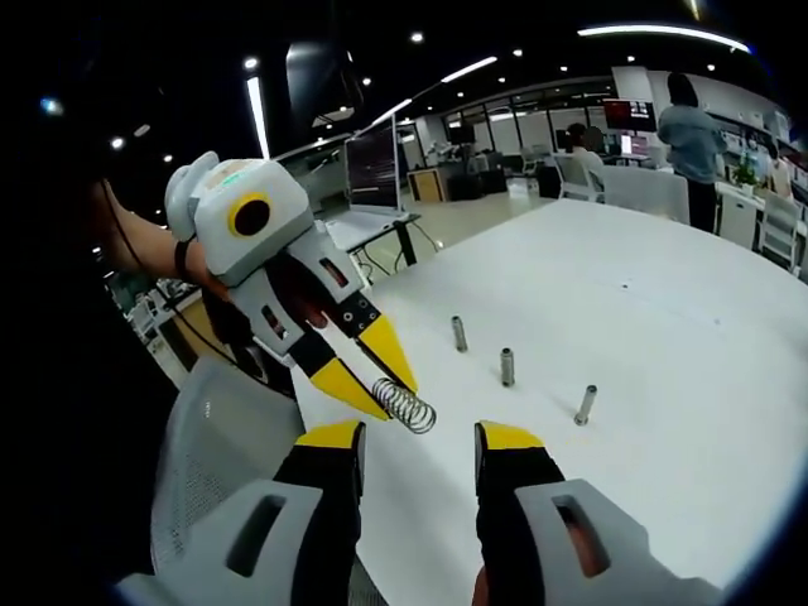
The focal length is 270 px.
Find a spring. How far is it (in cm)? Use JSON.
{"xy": [399, 400], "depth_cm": 13.8}
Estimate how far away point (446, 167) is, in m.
4.687
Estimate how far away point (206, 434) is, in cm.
20.2
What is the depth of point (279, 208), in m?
0.133
